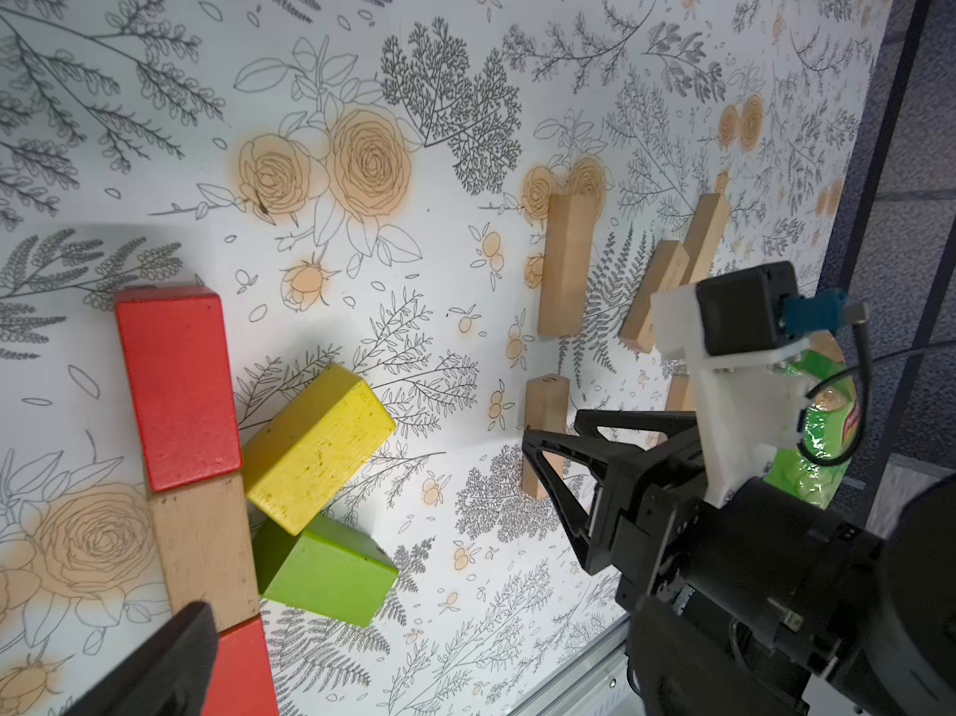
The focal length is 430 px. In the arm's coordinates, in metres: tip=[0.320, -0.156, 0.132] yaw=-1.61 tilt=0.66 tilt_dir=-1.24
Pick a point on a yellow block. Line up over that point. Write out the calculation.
Yellow block: pixel (328, 431)
Going straight down, the gripper lands at: (287, 474)
Error right in the image: about 0.017 m
Error up in the image: about 0.013 m
Image right, in the arm's axes = (cos(yaw), sin(yaw)) = (cos(-1.61), sin(-1.61)) = (-0.039, -0.999)
Image up, in the arm's axes = (-sin(yaw), cos(yaw)) = (0.999, -0.039)
Move = error right * image right + error up * image up = 0.017 * (-0.039, -0.999) + 0.013 * (0.999, -0.039) = (0.012, -0.017) m
Target = tip + move = (0.320, -0.156) + (0.012, -0.017) = (0.332, -0.173) m
Distance to move = sqrt(0.012^2 + (-0.017)^2) = 0.021 m
Lined up already (within 0.02 m)? 0.021 >= 0.02, so no
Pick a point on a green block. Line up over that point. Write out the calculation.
Green block: pixel (323, 571)
Going straight down, the gripper lands at: (287, 474)
Error right in the image: about 0.013 m
Error up in the image: about -0.047 m
Image right, in the arm's axes = (cos(yaw), sin(yaw)) = (cos(-1.61), sin(-1.61)) = (-0.039, -0.999)
Image up, in the arm's axes = (-sin(yaw), cos(yaw)) = (0.999, -0.039)
Move = error right * image right + error up * image up = 0.013 * (-0.039, -0.999) + (-0.047) * (0.999, -0.039) = (-0.047, -0.011) m
Target = tip + move = (0.320, -0.156) + (-0.047, -0.011) = (0.273, -0.167) m
Distance to move = sqrt((-0.047)^2 + (-0.011)^2) = 0.048 m
Lined up already (within 0.02 m)? 0.048 >= 0.02, so no
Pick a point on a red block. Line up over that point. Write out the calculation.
Red block: pixel (171, 320)
Going straight down, the gripper lands at: (287, 474)
Error right in the image: about -0.032 m
Error up in the image: about 0.057 m
Image right, in the arm's axes = (cos(yaw), sin(yaw)) = (cos(-1.61), sin(-1.61)) = (-0.039, -0.999)
Image up, in the arm's axes = (-sin(yaw), cos(yaw)) = (0.999, -0.039)
Move = error right * image right + error up * image up = -0.032 * (-0.039, -0.999) + 0.057 * (0.999, -0.039) = (0.058, 0.030) m
Target = tip + move = (0.320, -0.156) + (0.058, 0.030) = (0.378, -0.126) m
Distance to move = sqrt(0.058^2 + 0.030^2) = 0.065 m
Lined up already (within 0.02 m)? 0.065 >= 0.02, so no
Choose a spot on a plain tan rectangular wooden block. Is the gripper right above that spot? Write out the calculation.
Plain tan rectangular wooden block: pixel (201, 524)
Going straight down, the gripper lands at: (287, 474)
Error right in the image: about -0.031 m
Error up in the image: about -0.009 m
Image right, in the arm's axes = (cos(yaw), sin(yaw)) = (cos(-1.61), sin(-1.61)) = (-0.039, -0.999)
Image up, in the arm's axes = (-sin(yaw), cos(yaw)) = (0.999, -0.039)
Move = error right * image right + error up * image up = -0.031 * (-0.039, -0.999) + (-0.009) * (0.999, -0.039) = (-0.008, 0.031) m
Target = tip + move = (0.320, -0.156) + (-0.008, 0.031) = (0.312, -0.125) m
Distance to move = sqrt((-0.008)^2 + 0.031^2) = 0.032 m
Lined up (within 0.02 m)? 0.032 >= 0.02, so no
